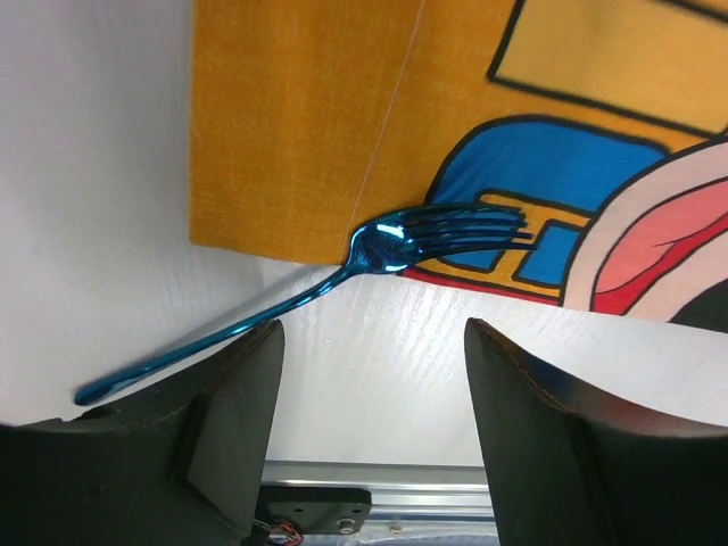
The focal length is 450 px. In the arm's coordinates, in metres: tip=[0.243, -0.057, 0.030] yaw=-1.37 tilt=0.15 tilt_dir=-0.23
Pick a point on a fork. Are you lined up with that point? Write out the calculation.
Fork: pixel (403, 238)
Spot straight below the gripper: (369, 291)
Offset right in the image ≈ 0.011 m
Offset up in the image ≈ 0.026 m
Image right, in the arm's axes = (cos(yaw), sin(yaw)) = (cos(-1.37), sin(-1.37)) = (0.199, -0.980)
Image up, in the arm's axes = (-sin(yaw), cos(yaw)) = (0.980, 0.199)
Move = offset right * image right + offset up * image up = 0.011 * (0.199, -0.980) + 0.026 * (0.980, 0.199) = (0.028, -0.006) m
Goal = tip + move = (0.243, -0.057) + (0.028, -0.006) = (0.271, -0.063) m
Length of the move = sqrt(0.028^2 + (-0.006)^2) = 0.029 m
Lined up (within 0.02 m)? 0.029 >= 0.02, so no
